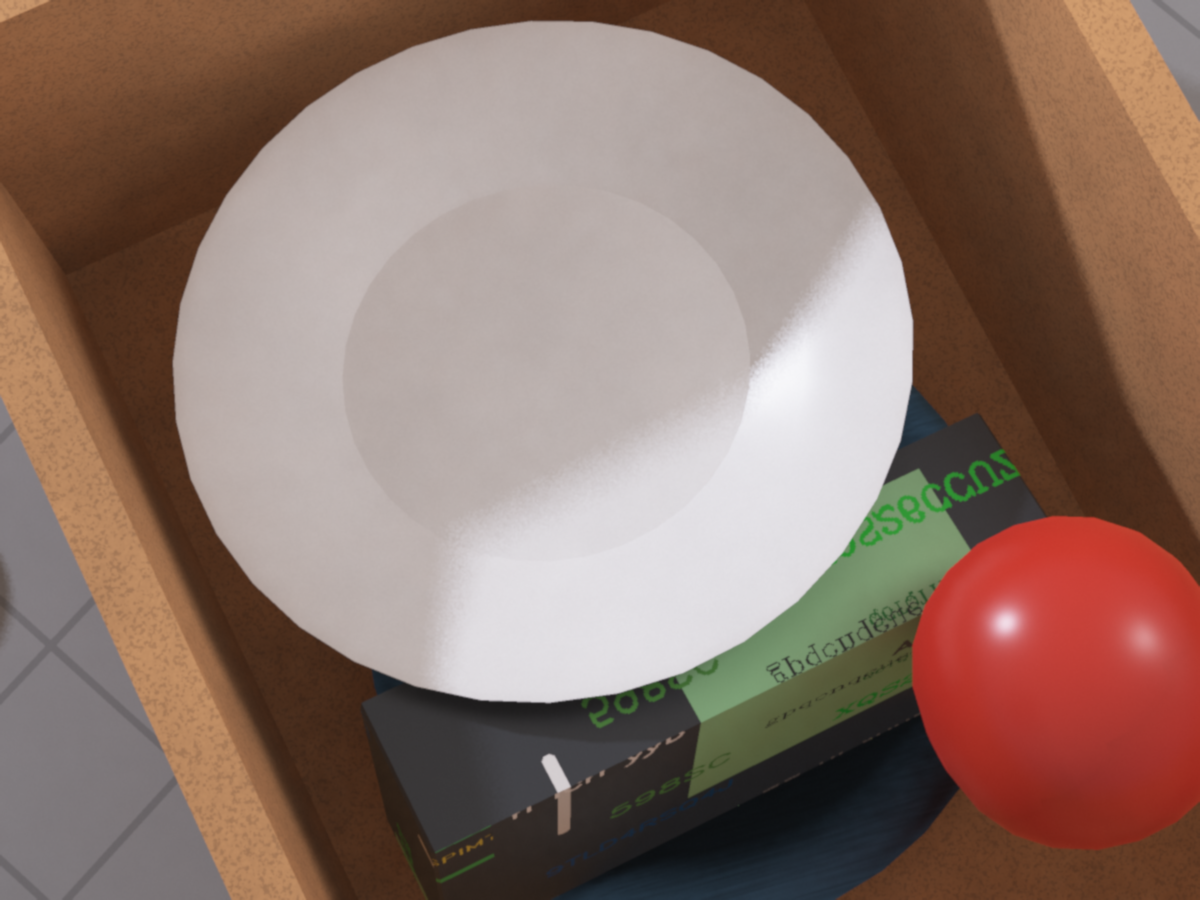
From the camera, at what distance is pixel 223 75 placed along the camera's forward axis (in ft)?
1.867

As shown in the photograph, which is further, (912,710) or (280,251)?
(912,710)

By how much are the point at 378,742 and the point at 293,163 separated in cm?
15.1

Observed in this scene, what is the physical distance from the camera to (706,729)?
1.704 feet

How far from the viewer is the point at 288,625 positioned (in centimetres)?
63.0

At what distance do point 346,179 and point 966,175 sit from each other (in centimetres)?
17.0

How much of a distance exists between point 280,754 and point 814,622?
15.1 cm

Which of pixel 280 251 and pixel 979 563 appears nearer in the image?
pixel 979 563

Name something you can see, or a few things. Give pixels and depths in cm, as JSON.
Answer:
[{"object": "plate", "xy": [543, 361], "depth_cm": 55.3}]

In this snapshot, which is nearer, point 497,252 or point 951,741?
point 951,741

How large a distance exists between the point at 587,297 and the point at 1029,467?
0.161m

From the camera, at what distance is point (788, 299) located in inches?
21.62

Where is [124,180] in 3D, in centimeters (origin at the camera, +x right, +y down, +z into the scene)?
(-12.8, -7.3, 60.3)

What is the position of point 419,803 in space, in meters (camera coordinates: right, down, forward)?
(-0.041, 0.080, 0.503)

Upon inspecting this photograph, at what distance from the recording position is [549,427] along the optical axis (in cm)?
54.7

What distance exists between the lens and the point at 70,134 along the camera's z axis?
55.9 centimetres

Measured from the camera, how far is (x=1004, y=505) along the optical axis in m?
0.537

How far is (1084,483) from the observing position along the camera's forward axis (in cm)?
63.2
